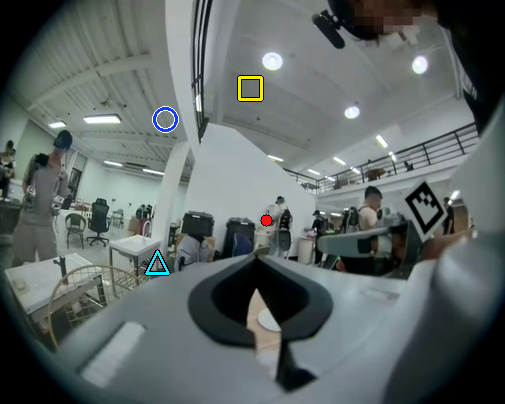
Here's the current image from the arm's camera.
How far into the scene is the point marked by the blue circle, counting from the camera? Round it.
1.7 m
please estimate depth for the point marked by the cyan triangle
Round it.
1.6 m
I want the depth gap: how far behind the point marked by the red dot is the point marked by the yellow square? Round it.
0.9 m
